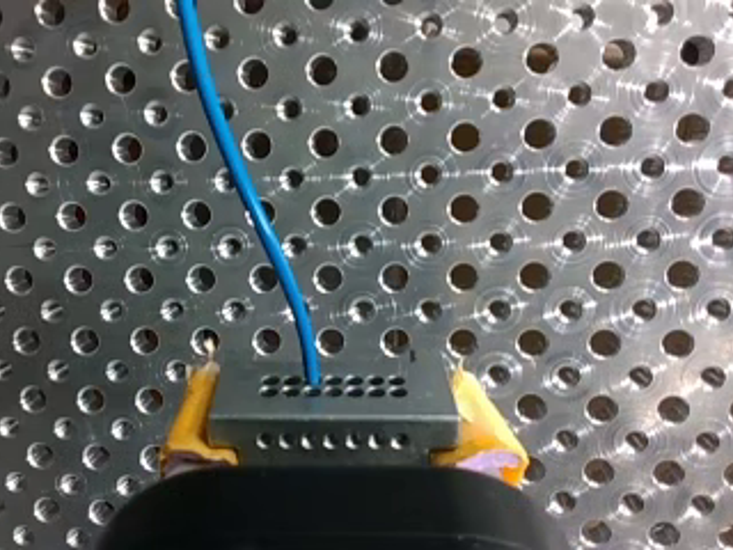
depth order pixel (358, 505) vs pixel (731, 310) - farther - Pixel (731, 310).
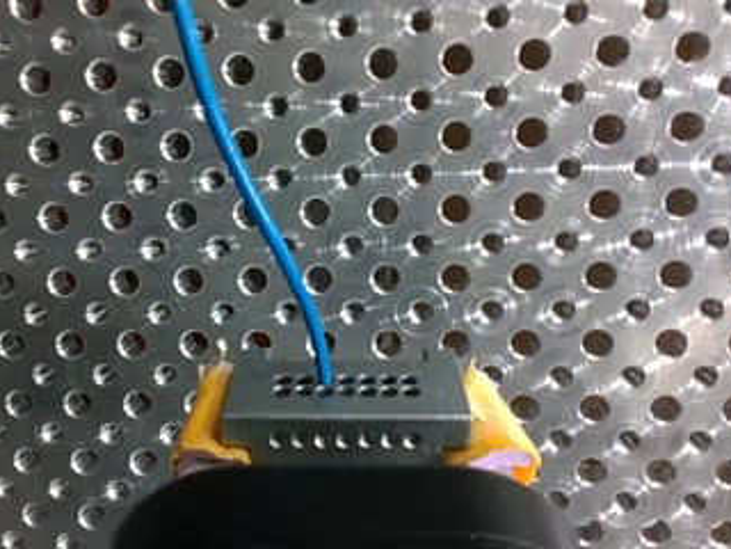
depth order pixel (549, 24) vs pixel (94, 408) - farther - Pixel (94, 408).
